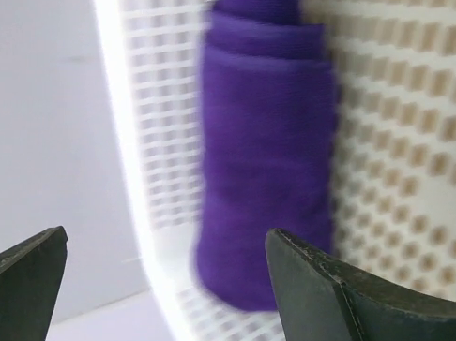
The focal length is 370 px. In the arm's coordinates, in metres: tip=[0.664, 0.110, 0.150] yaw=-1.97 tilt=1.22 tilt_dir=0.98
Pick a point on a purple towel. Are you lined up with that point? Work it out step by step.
Purple towel: pixel (267, 78)
Spot straight below the gripper: (381, 175)
Offset right in the picture ~ -0.049 m
Offset up in the picture ~ 0.036 m
Picture right, in the arm's axes = (cos(yaw), sin(yaw)) = (cos(-1.97), sin(-1.97)) = (-0.389, -0.921)
Picture up, in the arm's axes = (-sin(yaw), cos(yaw)) = (0.921, -0.389)
Move = offset right * picture right + offset up * picture up = -0.049 * (-0.389, -0.921) + 0.036 * (0.921, -0.389) = (0.052, 0.031) m
Target = tip + move = (0.664, 0.110) + (0.052, 0.031) = (0.716, 0.141) m
Length of the move = sqrt(0.052**2 + 0.031**2) = 0.061 m
Lined up (within 0.02 m)? 0.061 >= 0.02, so no
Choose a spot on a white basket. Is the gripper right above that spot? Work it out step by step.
White basket: pixel (403, 25)
Spot straight below the gripper: (381, 175)
Offset right in the picture ~ -0.017 m (measured parallel to the ground, though from here the point appears right of the landing spot)
Offset up in the picture ~ 0.064 m
Picture right, in the arm's axes = (cos(yaw), sin(yaw)) = (cos(-1.97), sin(-1.97)) = (-0.389, -0.921)
Picture up, in the arm's axes = (-sin(yaw), cos(yaw)) = (0.921, -0.389)
Move = offset right * picture right + offset up * picture up = -0.017 * (-0.389, -0.921) + 0.064 * (0.921, -0.389) = (0.066, -0.009) m
Target = tip + move = (0.664, 0.110) + (0.066, -0.009) = (0.730, 0.101) m
Length of the move = sqrt(0.066**2 + (-0.009)**2) = 0.067 m
Lined up (within 0.02 m)? 0.067 >= 0.02, so no
